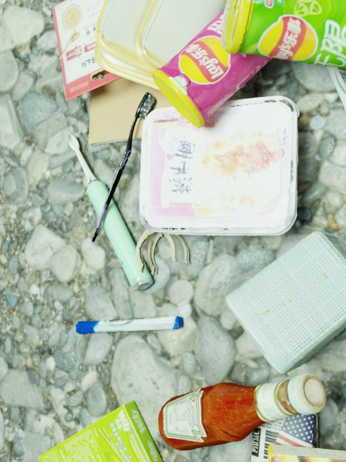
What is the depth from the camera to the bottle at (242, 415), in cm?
57.0
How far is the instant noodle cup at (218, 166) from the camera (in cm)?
62.3
